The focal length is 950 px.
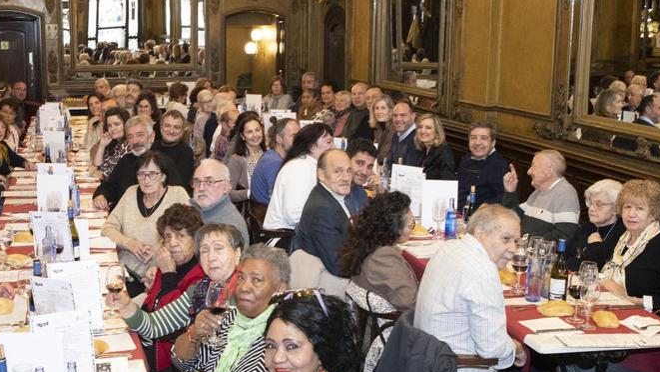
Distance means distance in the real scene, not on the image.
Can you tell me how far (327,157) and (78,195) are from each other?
2.22 meters

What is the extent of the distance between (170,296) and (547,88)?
612 cm

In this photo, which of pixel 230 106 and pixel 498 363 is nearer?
pixel 498 363

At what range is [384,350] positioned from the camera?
14.0 feet

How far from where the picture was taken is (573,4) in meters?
9.14

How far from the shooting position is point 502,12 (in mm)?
10812

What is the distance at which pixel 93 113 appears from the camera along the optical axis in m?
12.0

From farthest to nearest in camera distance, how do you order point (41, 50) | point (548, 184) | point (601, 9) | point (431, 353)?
1. point (41, 50)
2. point (601, 9)
3. point (548, 184)
4. point (431, 353)

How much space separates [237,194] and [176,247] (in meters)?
3.95

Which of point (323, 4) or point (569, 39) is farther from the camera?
point (323, 4)

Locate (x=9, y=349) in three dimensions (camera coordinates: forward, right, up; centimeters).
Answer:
(309, -107, -54)

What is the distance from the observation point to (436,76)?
12.6 meters

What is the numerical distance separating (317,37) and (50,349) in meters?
14.5

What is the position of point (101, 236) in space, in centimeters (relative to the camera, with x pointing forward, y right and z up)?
(612, -149, -33)

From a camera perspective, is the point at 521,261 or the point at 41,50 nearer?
the point at 521,261

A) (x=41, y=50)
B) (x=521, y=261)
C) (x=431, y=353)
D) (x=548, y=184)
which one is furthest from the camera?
(x=41, y=50)

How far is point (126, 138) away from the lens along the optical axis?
7904 millimetres

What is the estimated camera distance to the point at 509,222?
13.9ft

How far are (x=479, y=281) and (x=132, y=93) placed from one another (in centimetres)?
794

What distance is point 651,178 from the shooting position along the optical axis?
8.00 meters

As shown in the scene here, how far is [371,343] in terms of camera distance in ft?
16.4

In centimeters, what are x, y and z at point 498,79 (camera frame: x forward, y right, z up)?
(1089, 186, 118)

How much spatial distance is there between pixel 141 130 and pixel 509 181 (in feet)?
9.18
